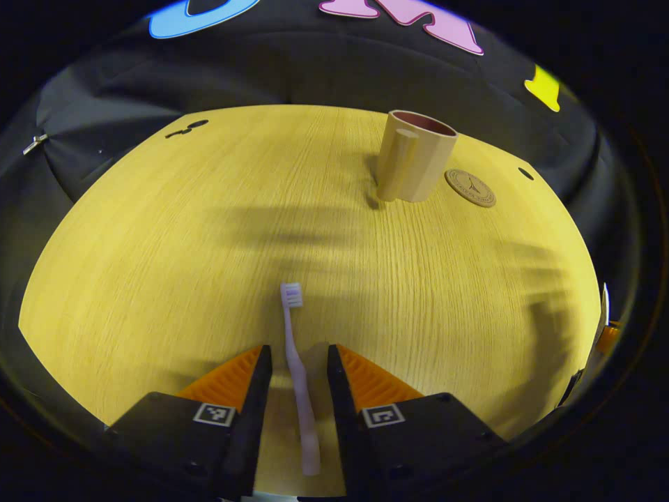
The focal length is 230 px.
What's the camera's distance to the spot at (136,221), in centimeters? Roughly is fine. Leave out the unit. 19
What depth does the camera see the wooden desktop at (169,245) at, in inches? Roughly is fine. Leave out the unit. 7
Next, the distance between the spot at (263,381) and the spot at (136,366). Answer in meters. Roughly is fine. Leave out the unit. 0.13
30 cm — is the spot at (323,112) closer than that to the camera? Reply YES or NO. NO
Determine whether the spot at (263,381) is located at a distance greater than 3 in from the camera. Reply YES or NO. YES
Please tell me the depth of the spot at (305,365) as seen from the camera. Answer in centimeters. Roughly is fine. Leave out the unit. 14
